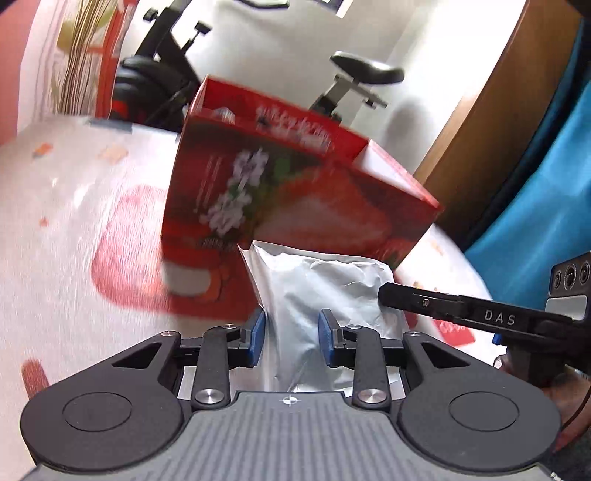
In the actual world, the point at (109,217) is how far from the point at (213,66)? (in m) ~0.962 meters.
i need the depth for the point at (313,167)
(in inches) ~9.3 inches.
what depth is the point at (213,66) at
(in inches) ~35.2 inches.
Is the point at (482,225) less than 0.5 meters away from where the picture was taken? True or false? False.
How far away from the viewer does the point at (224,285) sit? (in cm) ~24.9 centimeters.
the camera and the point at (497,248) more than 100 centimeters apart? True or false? False.
